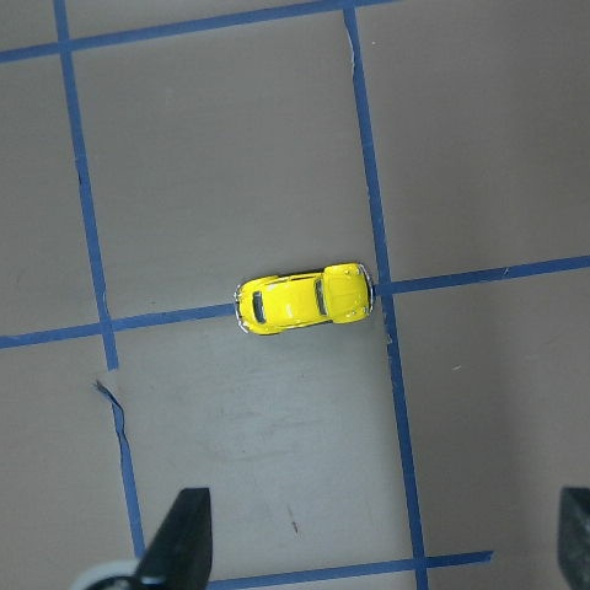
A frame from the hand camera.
In the wrist camera's image, what's the vertical gap between the yellow beetle car at x=274, y=304 and the gripper's pointing direction? In centimetres, please. Roughly is fine. Say it as you would aloud.
=> up by two centimetres
The yellow beetle car at x=274, y=304, relative to the gripper: left side or right side?
=> left
What's the forward offset of the yellow beetle car at x=274, y=304 from the fingertips along the tool axis? In centimetres, please. Roughly is fine. Say it as you would aloud.
=> twenty-nine centimetres
